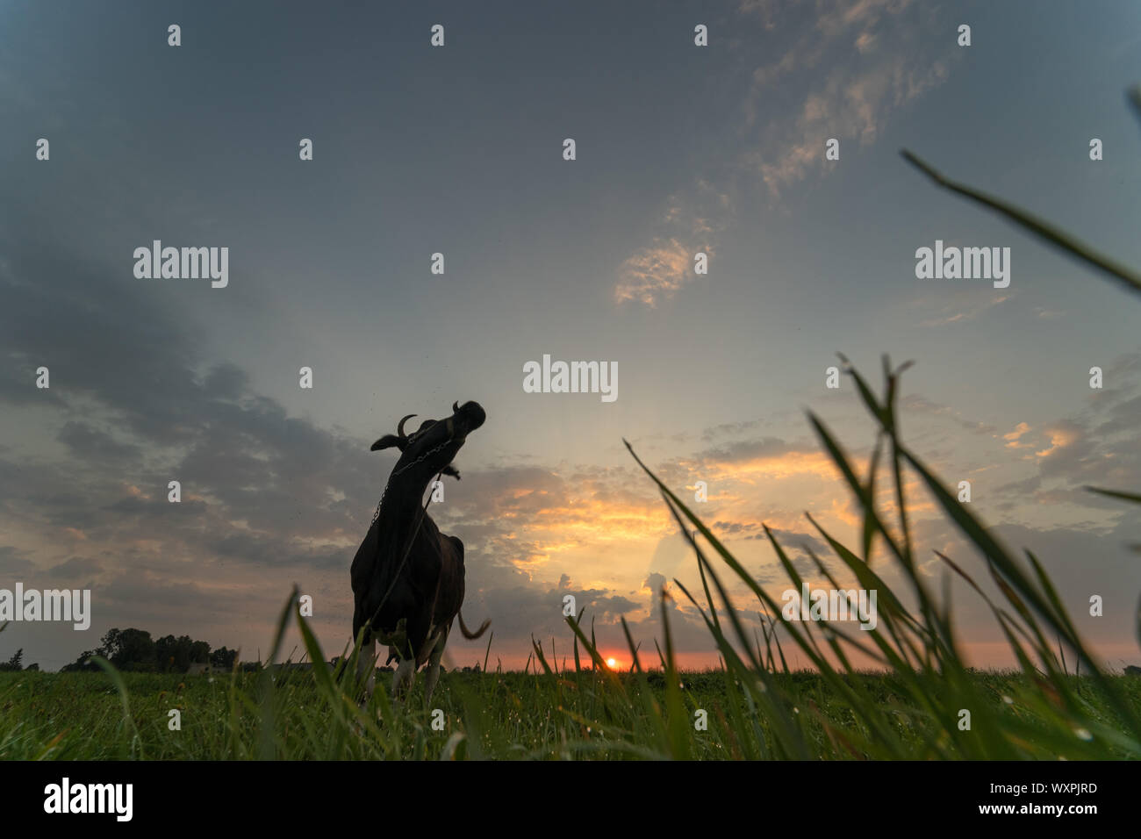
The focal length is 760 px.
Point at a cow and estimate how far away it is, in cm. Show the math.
Position in the image: (412, 557)
Endpoints: (394, 694), (430, 420)
Size in pixels = √((430 - 394)² + (694 - 420)²) = 276 px
Physical size ≈ 170.0 cm
Depth = focal length × physical size / size in pixels = 760 × 170.0 / 276 = 468.1 cm
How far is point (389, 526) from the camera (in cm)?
467.9
